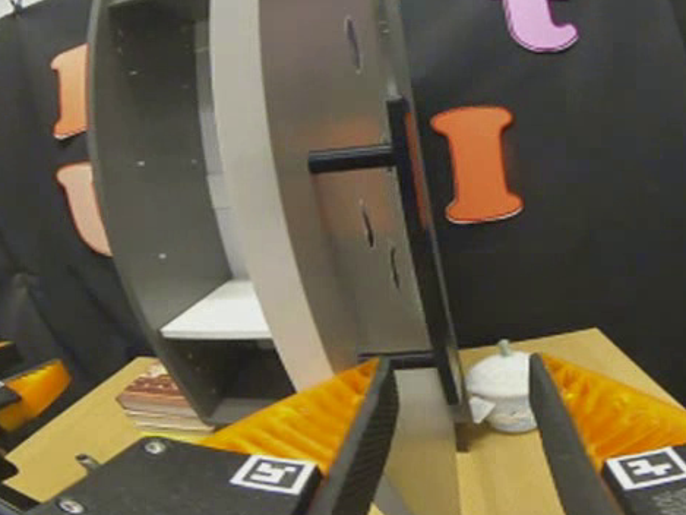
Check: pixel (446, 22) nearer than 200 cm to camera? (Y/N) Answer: Y
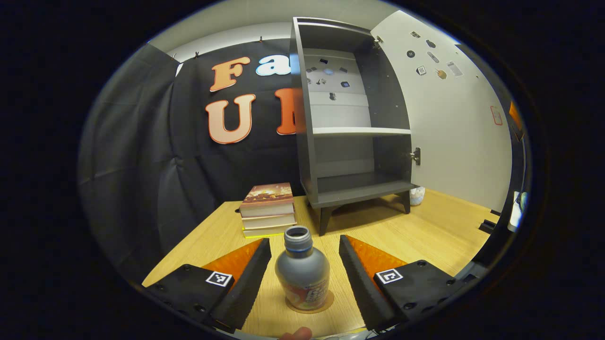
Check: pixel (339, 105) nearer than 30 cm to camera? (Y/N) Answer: N
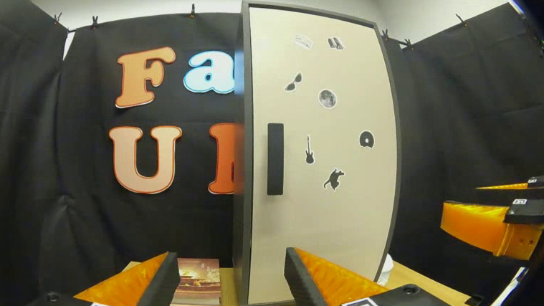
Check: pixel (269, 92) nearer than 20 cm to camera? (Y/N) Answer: N
